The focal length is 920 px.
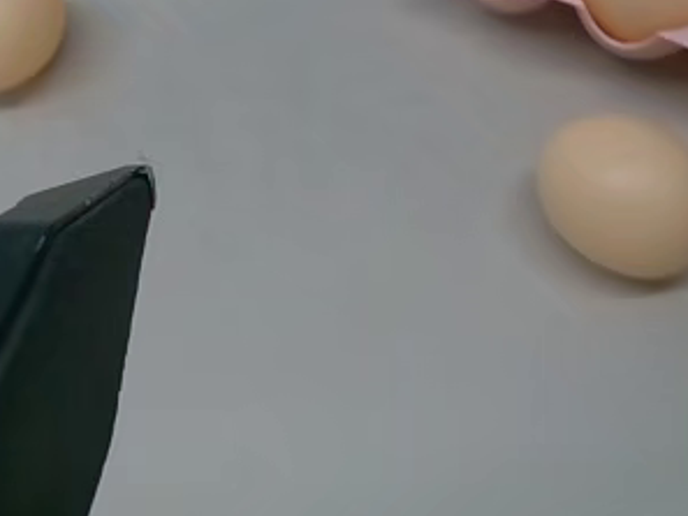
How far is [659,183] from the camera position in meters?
0.223

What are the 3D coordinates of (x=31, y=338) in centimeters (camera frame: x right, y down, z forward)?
(-2.3, 0.6, 7.0)

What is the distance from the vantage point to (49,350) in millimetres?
73

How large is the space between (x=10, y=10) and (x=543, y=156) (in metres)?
0.164

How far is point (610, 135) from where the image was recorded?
23.2cm

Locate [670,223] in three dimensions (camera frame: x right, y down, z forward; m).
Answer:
(0.080, -0.009, 0.223)

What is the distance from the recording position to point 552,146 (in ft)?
0.783

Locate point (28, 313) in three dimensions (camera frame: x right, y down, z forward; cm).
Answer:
(-2.4, 0.4, 7.0)

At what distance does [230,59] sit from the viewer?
29.4 cm

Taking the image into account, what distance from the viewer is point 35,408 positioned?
0.071m

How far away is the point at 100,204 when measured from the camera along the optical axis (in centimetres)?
8.8

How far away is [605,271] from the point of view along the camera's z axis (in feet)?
0.794

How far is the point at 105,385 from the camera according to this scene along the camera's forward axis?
8.7 cm
